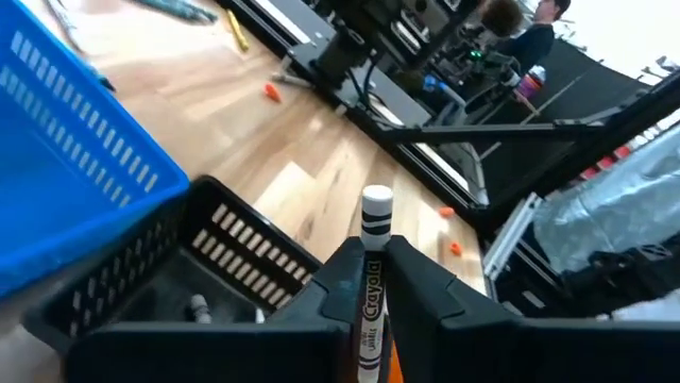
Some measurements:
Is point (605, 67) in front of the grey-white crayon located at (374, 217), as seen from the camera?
nope

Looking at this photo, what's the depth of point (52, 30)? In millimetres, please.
272 millimetres

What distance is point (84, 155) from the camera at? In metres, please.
0.203 metres

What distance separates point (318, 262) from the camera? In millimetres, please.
217 millimetres

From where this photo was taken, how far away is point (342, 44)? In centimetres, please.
49.8 centimetres

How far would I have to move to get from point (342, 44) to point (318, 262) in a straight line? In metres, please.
0.384 metres

